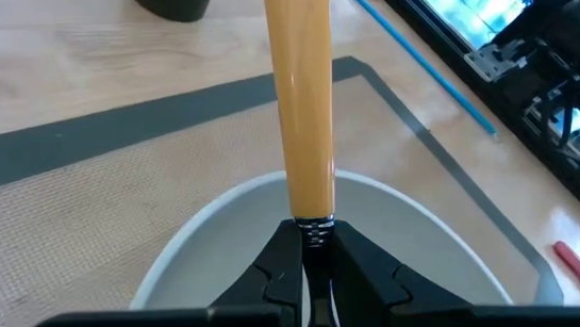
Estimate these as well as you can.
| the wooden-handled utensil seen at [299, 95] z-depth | 92 mm |
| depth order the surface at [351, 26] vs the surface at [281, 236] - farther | The surface at [351, 26] |
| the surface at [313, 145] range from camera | 95 mm |
